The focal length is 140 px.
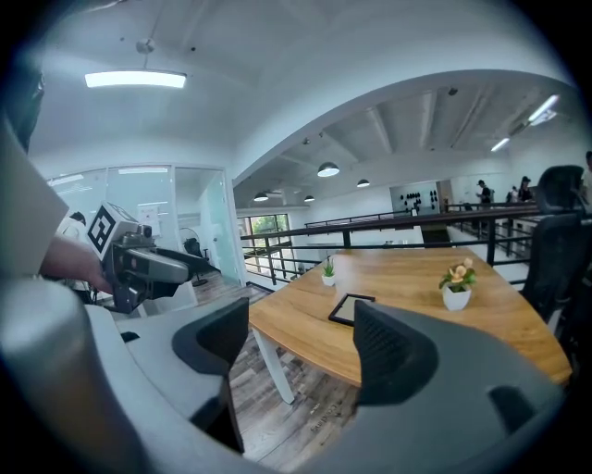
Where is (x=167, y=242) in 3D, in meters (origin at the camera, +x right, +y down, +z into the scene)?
(-1.975, 0.134, 1.667)

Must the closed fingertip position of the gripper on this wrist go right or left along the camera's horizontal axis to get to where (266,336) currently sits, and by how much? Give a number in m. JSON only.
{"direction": "left", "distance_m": 0.088}

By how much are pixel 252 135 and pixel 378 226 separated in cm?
233.1

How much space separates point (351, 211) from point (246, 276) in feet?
17.271

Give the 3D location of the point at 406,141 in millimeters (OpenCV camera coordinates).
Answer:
(3699, -3137, 3509)

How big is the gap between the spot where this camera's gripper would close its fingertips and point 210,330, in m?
0.066

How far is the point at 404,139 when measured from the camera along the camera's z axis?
343.9cm

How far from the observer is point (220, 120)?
82.50 inches

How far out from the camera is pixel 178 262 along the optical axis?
0.148m

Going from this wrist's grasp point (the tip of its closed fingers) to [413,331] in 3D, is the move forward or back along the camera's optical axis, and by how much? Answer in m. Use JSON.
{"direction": "back", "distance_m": 0.067}

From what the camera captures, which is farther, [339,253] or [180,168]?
[180,168]

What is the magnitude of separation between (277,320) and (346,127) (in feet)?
14.358

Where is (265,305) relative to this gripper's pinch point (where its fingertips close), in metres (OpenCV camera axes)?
(-0.122, 0.242, 0.415)

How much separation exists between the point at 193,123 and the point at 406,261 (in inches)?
138.75

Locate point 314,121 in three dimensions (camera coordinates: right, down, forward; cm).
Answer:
(18.7, -122.0, 128.3)

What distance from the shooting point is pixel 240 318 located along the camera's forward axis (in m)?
0.074

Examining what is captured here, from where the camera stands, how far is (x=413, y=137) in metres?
3.242

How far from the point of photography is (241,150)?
2.260 m

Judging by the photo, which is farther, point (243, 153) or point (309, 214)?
point (309, 214)

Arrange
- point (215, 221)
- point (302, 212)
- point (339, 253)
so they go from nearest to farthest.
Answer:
point (339, 253) → point (215, 221) → point (302, 212)

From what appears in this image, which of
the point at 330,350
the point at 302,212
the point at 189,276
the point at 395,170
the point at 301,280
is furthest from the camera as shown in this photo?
the point at 302,212

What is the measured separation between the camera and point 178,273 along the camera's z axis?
14.4cm

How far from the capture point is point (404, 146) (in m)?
3.833

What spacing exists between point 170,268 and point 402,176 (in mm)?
6559

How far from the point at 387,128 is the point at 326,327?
5.055 m

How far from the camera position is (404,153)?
415.9 cm

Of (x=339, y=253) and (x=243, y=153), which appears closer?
(x=339, y=253)
